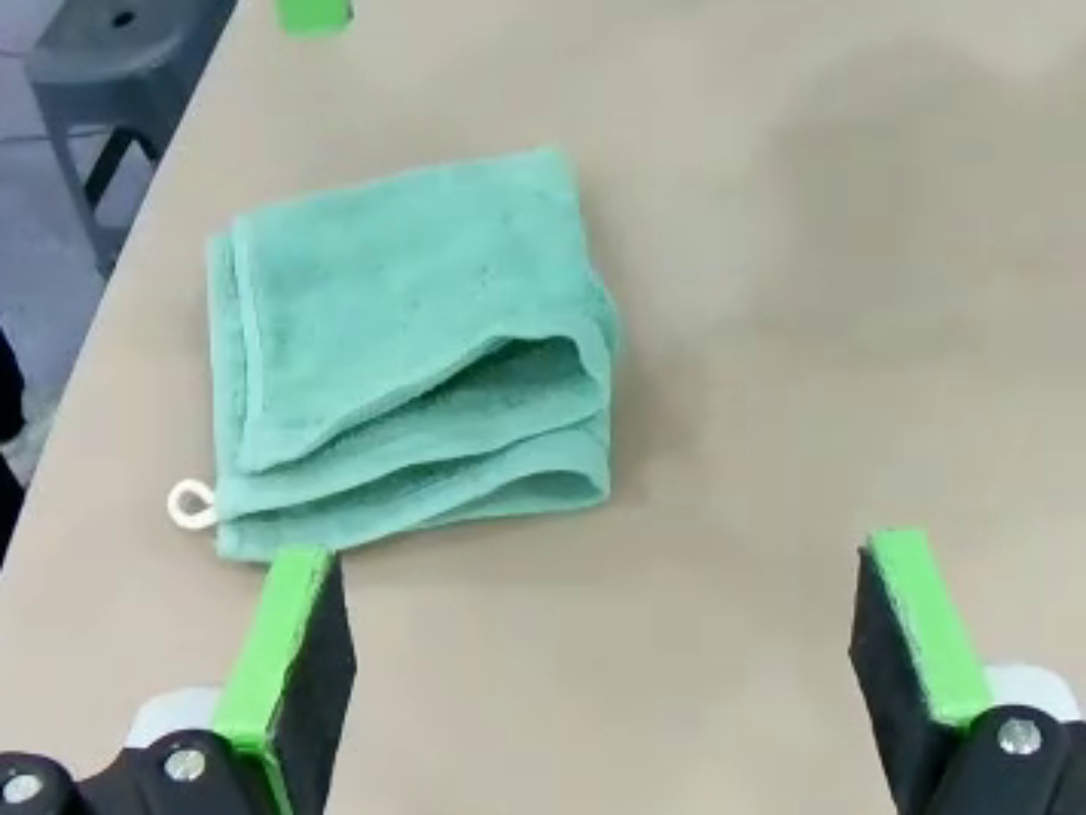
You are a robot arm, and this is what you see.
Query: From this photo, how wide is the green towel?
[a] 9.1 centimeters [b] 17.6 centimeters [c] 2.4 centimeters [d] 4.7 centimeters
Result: b
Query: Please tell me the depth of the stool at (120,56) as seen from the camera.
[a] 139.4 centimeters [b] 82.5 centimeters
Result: a
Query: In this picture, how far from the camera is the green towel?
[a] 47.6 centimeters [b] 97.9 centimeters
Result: a
